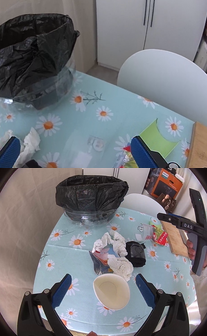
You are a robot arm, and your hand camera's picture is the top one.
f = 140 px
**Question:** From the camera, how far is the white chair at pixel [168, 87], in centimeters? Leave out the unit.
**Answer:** 41.3

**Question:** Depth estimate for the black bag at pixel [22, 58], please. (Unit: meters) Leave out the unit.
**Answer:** 0.170

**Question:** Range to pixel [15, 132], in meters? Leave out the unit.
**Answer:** 0.255

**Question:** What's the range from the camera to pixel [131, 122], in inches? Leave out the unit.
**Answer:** 11.9

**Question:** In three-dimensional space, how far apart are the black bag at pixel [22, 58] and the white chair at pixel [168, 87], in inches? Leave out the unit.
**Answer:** 16.0

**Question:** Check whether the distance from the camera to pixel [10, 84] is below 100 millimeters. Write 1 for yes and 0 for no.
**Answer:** 0

